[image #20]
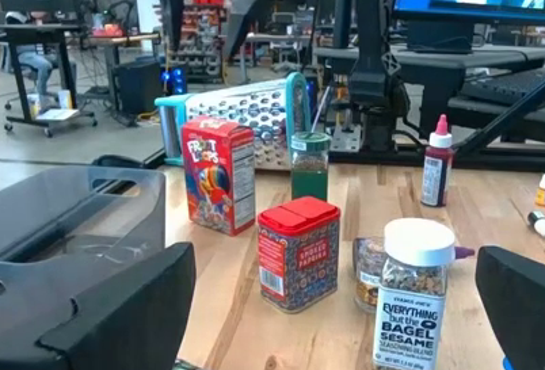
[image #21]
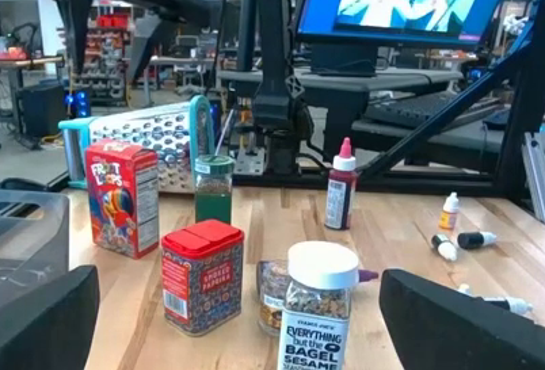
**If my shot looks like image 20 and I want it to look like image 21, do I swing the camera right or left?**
Right.

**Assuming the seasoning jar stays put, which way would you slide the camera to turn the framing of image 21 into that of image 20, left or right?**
Left.

